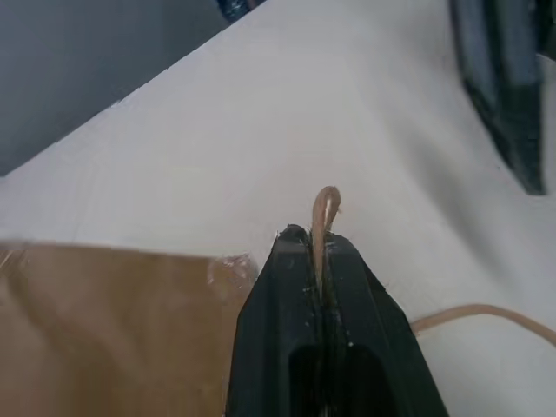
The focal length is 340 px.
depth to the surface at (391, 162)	7.4 inches.
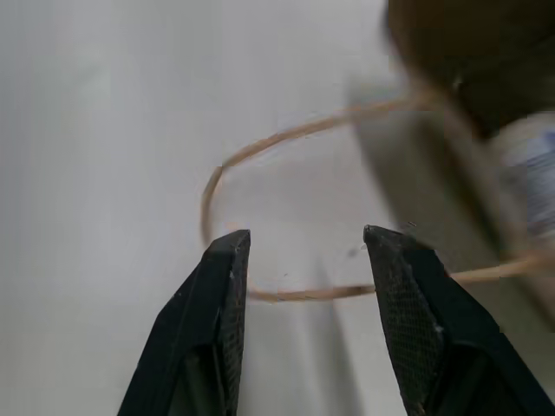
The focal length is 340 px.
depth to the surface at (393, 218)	7.0 inches.
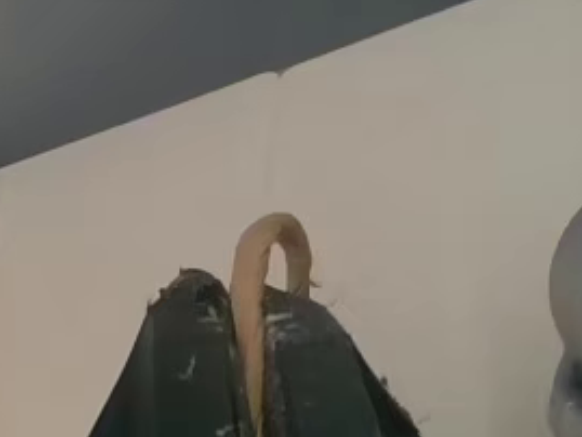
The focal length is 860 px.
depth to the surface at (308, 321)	3.2 inches.
